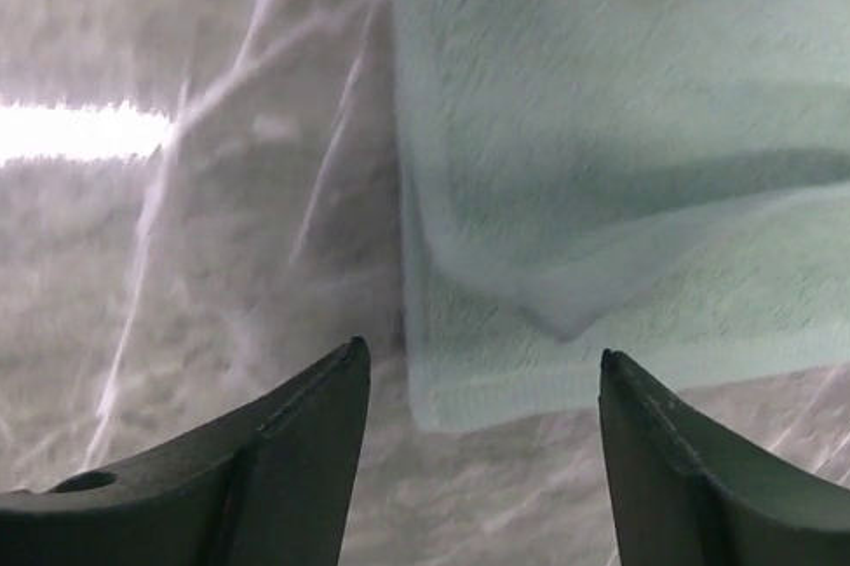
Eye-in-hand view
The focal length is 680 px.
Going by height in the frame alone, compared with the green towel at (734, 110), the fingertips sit lower.
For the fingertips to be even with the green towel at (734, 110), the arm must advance 0.055 m.
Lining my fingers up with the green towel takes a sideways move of 0.059 m right.
